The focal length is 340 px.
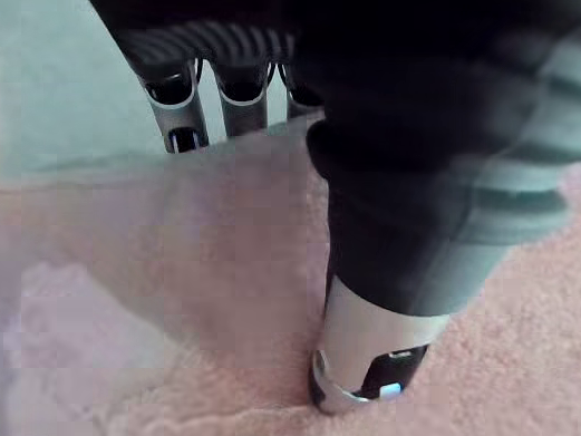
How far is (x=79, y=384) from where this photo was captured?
0.12 m

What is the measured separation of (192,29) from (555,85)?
0.07 metres

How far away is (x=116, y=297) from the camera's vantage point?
13.3cm

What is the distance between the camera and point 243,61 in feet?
0.27

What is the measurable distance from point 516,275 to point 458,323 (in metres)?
0.03

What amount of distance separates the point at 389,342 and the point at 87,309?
115 millimetres

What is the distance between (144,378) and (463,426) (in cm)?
10.1

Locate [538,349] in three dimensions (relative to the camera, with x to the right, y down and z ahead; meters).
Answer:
(0.076, 0.041, 0.098)

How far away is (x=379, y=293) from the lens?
70mm

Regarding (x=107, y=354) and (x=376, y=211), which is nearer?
(x=376, y=211)

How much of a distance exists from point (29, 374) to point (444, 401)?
5.34 inches

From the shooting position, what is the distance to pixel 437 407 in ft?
0.32

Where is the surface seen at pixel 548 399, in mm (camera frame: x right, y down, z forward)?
(75, 53, 93)

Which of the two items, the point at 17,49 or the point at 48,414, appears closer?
the point at 48,414

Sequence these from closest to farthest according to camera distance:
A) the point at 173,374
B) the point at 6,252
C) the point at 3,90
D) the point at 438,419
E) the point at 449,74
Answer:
the point at 449,74
the point at 438,419
the point at 173,374
the point at 6,252
the point at 3,90

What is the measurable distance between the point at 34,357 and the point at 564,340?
0.578 ft

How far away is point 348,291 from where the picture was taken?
71mm

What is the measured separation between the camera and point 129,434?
4.36 inches

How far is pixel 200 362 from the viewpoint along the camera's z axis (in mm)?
115

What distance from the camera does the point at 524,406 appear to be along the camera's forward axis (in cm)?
9.3

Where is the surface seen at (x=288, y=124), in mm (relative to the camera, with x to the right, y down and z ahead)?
(-1, -41, 145)

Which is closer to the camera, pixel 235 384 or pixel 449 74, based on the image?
pixel 449 74

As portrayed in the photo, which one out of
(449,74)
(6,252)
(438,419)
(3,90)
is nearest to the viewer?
(449,74)
